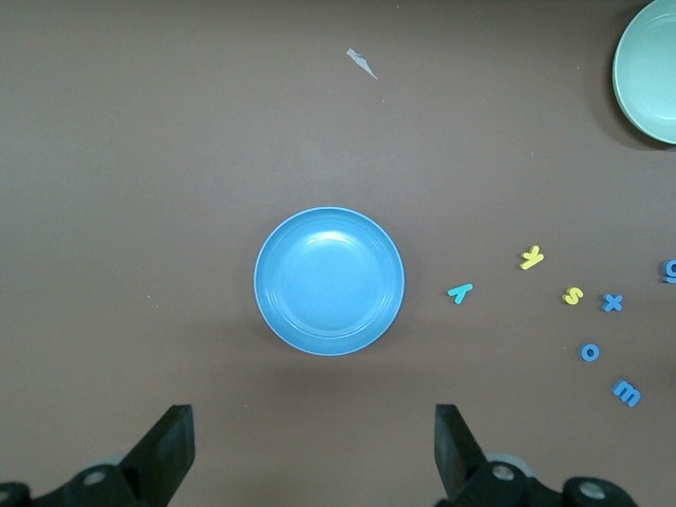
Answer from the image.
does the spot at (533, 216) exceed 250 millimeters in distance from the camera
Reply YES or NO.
YES.
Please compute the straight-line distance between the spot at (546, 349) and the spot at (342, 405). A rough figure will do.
299 millimeters.
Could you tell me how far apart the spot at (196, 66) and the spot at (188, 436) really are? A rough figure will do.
527 millimeters.
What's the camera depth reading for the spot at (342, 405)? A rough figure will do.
574 millimeters.
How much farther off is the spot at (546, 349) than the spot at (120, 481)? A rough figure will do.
473 millimeters.
